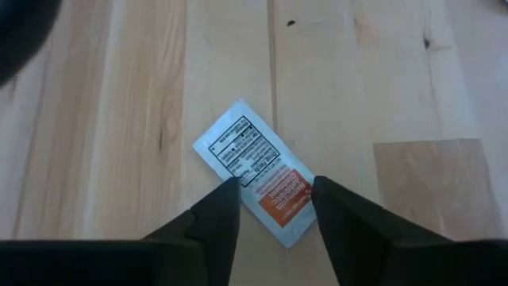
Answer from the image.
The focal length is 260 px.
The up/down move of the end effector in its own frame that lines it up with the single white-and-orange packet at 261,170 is 11 millimeters up.
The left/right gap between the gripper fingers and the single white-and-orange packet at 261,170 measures 8 millimeters to the left.
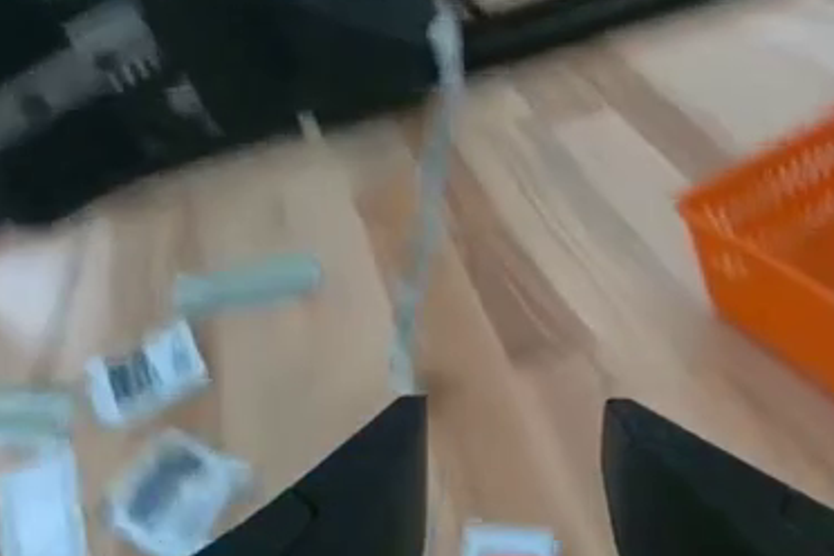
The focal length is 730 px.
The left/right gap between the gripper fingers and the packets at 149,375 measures 166 millimeters to the left.
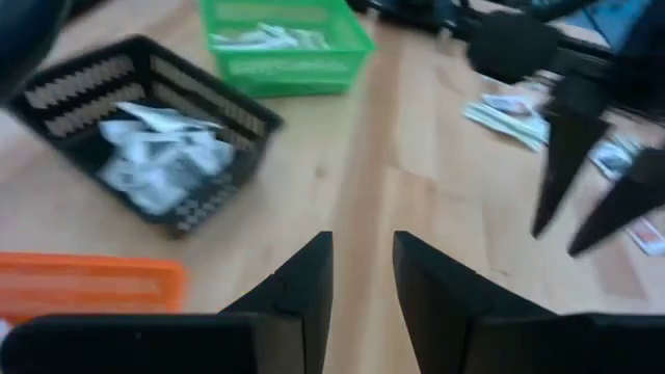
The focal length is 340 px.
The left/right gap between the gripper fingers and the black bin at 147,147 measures 139 millimeters to the left.
